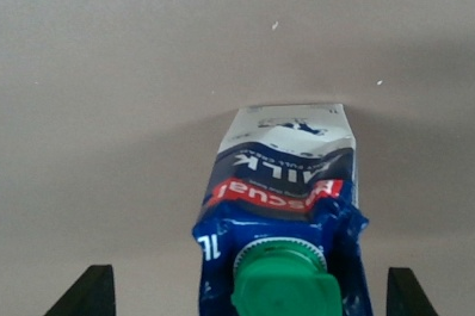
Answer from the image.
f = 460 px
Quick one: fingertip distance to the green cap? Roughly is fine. 26 millimeters
